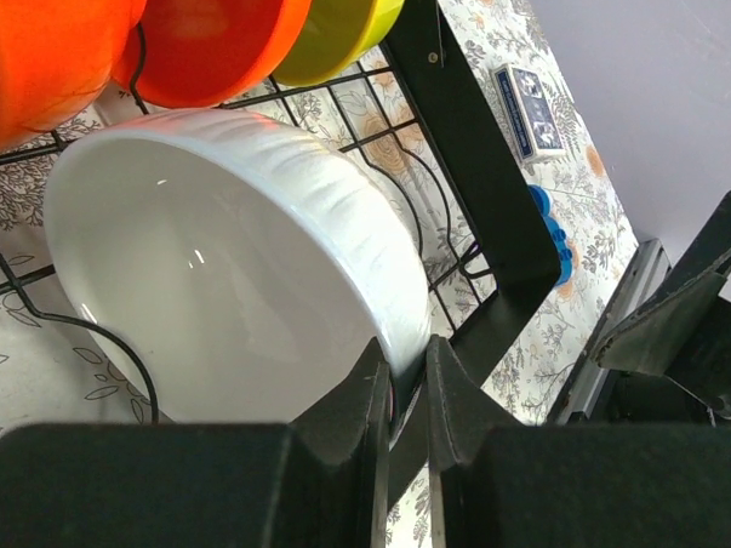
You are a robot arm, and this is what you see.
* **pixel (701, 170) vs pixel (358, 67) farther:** Pixel (701, 170)
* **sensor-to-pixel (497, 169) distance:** 0.311 m
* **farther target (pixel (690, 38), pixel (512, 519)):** Pixel (690, 38)
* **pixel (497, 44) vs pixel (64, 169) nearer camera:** Pixel (64, 169)
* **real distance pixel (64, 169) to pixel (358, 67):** 0.246 m
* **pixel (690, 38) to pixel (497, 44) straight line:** 0.237 m
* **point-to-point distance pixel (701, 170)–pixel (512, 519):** 0.709 m
